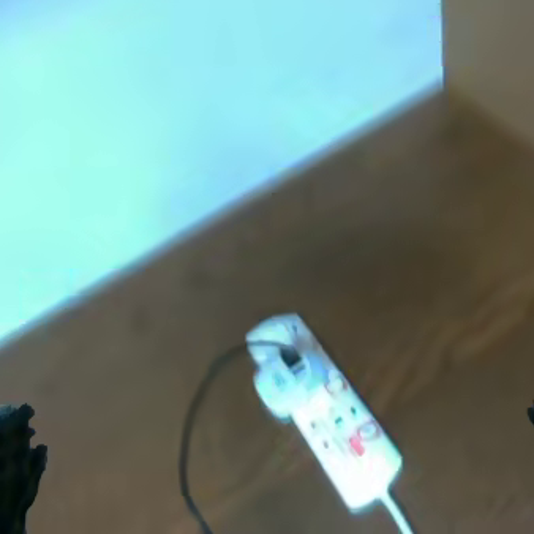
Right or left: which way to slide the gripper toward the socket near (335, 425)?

right

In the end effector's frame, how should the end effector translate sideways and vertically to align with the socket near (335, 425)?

right by 6.4 centimeters, down by 29.3 centimeters

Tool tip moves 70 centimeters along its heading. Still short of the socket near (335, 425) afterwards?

no

